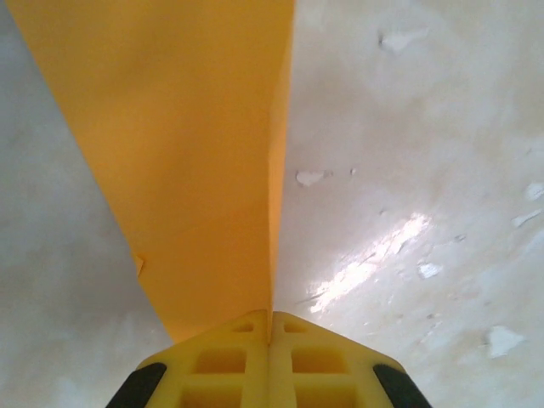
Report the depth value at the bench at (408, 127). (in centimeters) 11.1 cm
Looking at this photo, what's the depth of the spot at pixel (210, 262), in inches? 4.3 in
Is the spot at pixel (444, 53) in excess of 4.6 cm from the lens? yes
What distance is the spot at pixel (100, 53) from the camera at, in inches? 3.8 in
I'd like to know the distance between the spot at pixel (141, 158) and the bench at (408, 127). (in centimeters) 8.7 cm
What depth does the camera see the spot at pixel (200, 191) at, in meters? 0.107 m
